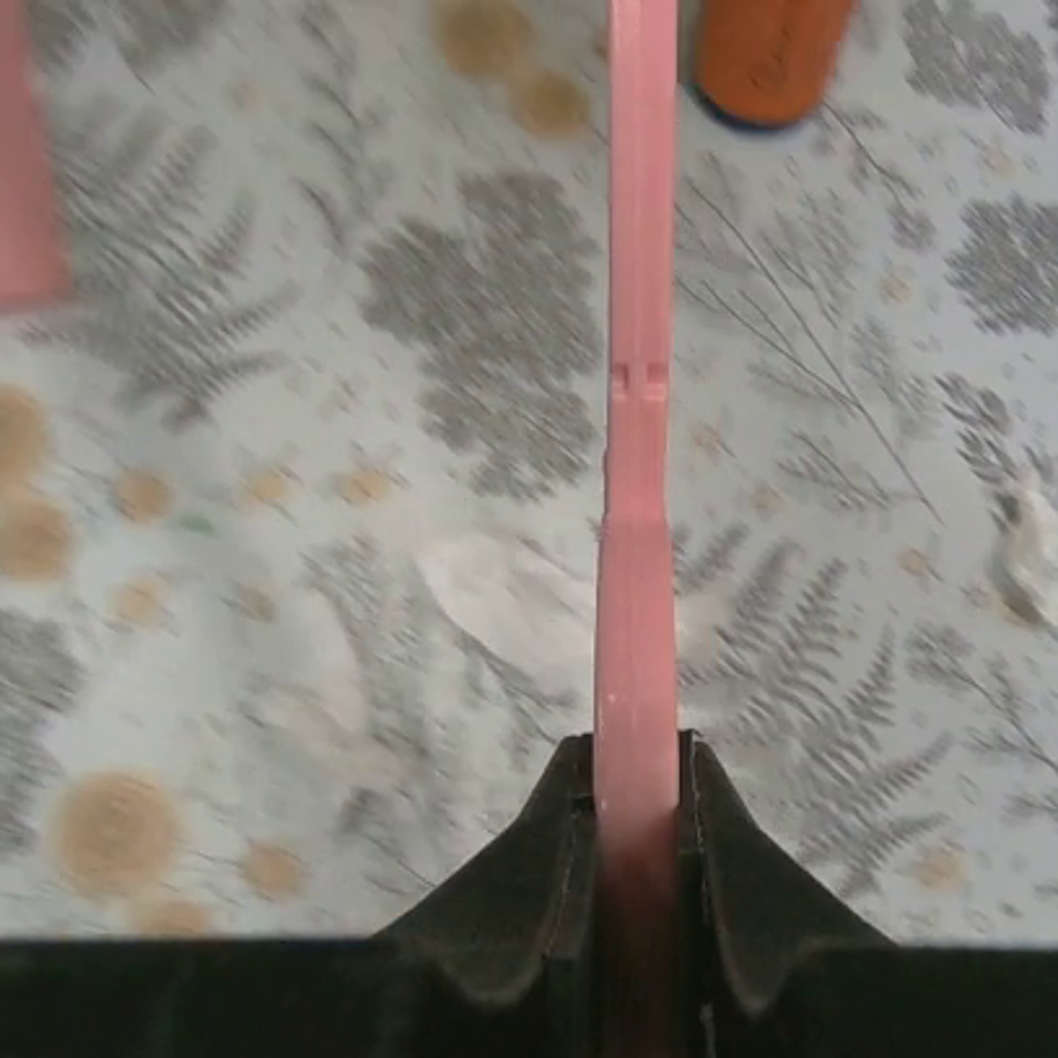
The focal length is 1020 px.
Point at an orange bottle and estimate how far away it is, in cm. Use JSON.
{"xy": [766, 58], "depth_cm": 35.4}
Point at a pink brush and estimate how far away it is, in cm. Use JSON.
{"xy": [634, 582], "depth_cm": 13.2}
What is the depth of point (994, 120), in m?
0.405
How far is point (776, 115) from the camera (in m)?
0.384
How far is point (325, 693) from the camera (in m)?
0.345
